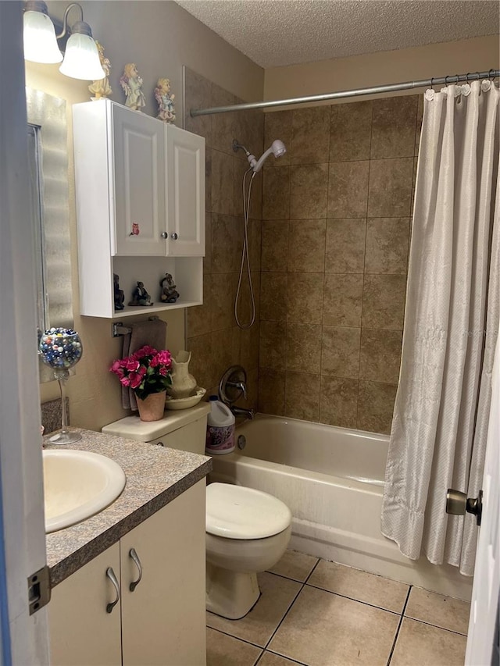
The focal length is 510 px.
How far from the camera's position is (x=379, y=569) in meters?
2.35

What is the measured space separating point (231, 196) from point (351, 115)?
838 millimetres

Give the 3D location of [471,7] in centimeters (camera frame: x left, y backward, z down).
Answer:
(-100, -233, -147)

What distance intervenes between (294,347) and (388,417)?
0.72 m

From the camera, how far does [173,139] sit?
6.78ft

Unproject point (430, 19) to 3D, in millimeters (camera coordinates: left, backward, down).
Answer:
(-856, -2445, -1492)

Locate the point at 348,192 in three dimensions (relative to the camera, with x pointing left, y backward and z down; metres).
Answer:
(-0.57, -3.01, -0.82)

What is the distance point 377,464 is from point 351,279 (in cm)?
112

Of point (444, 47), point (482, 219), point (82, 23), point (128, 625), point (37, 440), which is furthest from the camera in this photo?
point (444, 47)

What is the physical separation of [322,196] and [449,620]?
7.39ft

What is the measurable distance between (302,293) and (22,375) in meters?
2.72

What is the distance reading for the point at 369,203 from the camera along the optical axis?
2.97 m

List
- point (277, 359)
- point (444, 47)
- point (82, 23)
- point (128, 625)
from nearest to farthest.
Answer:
point (128, 625) → point (82, 23) → point (444, 47) → point (277, 359)

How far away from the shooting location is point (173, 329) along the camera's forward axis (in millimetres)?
2488

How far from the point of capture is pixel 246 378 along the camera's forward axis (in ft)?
10.6

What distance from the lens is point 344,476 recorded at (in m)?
3.13

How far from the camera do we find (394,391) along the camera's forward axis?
120 inches

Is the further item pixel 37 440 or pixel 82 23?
pixel 82 23

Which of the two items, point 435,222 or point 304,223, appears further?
point 304,223

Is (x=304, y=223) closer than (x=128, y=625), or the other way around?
(x=128, y=625)

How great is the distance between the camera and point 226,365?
299cm

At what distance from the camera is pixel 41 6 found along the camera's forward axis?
4.97 feet

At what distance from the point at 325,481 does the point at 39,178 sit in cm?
175
